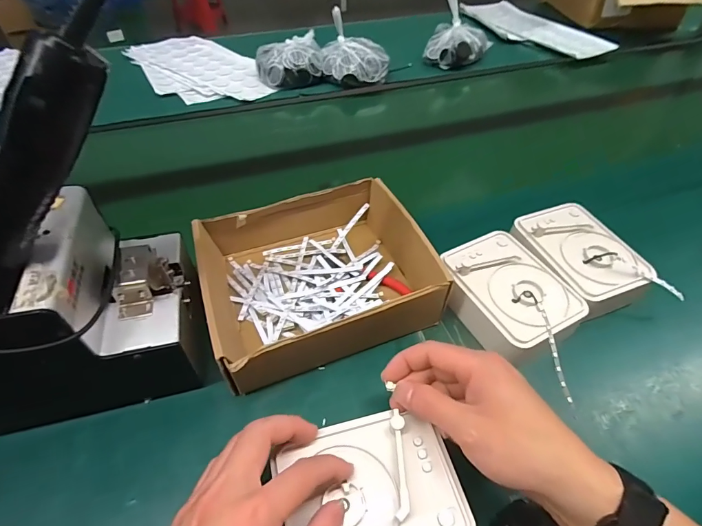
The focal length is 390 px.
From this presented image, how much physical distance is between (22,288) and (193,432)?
17.1 centimetres

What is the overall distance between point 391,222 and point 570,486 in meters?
0.289

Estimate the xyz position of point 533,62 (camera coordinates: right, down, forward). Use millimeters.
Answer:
(446, -490, 958)

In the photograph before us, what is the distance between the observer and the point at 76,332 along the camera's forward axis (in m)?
0.264

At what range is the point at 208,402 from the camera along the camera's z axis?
349mm

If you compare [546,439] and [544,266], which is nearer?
[546,439]

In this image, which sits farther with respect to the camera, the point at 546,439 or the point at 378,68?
the point at 378,68

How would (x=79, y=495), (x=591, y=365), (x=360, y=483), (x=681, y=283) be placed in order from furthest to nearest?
(x=681, y=283) → (x=591, y=365) → (x=79, y=495) → (x=360, y=483)

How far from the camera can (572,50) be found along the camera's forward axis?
35.36 inches

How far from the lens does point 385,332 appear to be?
0.387 m

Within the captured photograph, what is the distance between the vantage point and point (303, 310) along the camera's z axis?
400mm

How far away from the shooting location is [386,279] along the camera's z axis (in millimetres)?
432

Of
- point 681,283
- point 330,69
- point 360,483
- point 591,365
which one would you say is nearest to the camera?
point 360,483

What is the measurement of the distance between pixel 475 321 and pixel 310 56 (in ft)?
2.128

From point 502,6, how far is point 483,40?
1.456 ft

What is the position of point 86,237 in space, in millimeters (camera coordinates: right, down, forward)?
(-204, -20, 303)

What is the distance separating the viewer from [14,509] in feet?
0.962

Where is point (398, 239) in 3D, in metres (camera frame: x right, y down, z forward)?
(0.053, -0.027, 0.442)

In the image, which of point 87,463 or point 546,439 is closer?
point 546,439

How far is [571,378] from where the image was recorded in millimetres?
376

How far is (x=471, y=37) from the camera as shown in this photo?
0.859 metres

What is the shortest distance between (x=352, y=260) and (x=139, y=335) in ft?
0.734

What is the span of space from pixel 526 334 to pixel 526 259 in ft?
0.302
